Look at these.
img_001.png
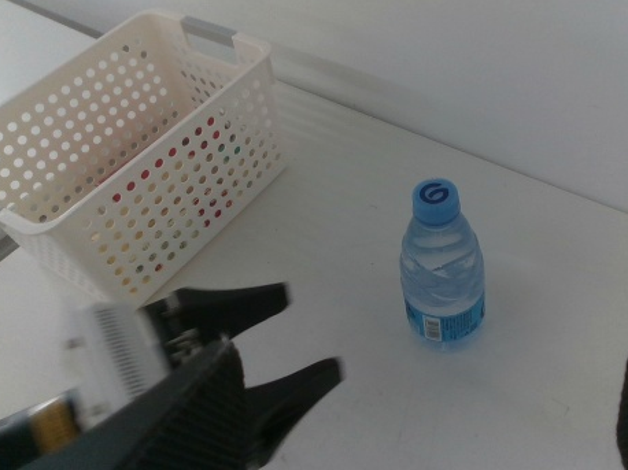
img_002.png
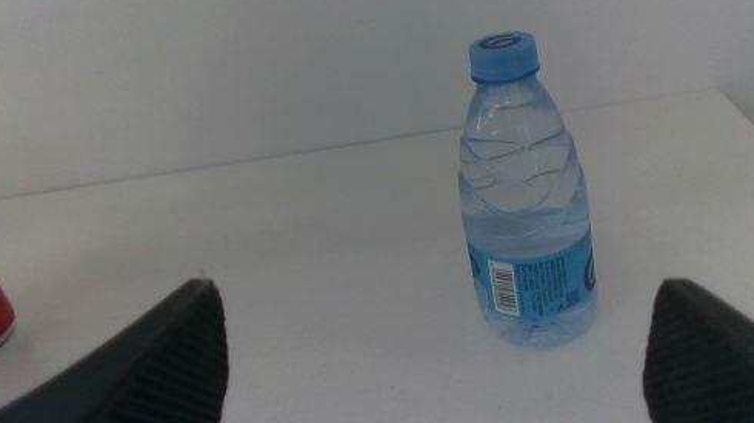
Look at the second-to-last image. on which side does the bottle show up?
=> right
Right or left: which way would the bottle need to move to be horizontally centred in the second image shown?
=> left
